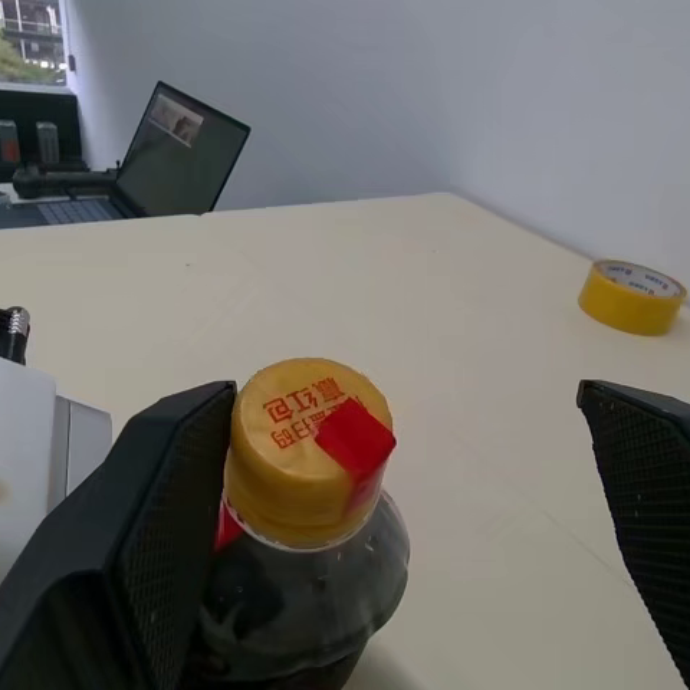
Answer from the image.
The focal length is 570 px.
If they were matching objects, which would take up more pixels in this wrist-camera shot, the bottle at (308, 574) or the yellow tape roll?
the bottle
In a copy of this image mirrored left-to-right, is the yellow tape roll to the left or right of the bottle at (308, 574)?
left
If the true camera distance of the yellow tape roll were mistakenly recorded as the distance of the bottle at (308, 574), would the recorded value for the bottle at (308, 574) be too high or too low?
too high
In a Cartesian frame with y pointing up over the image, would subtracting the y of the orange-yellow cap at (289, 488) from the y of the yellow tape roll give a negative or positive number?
positive
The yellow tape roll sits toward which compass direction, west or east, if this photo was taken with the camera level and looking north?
east
